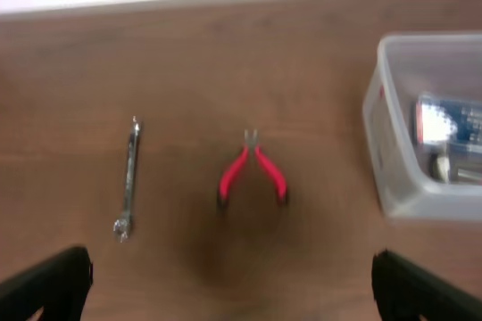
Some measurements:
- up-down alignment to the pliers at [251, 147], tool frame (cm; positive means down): +7.4
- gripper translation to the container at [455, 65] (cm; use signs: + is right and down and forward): +26.0, -2.6, +27.8
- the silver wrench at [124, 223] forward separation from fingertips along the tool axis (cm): 18.6
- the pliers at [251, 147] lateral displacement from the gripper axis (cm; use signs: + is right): +2.5
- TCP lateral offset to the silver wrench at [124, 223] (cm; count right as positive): -11.8
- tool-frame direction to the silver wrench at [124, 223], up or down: down
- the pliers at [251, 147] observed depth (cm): 36.7
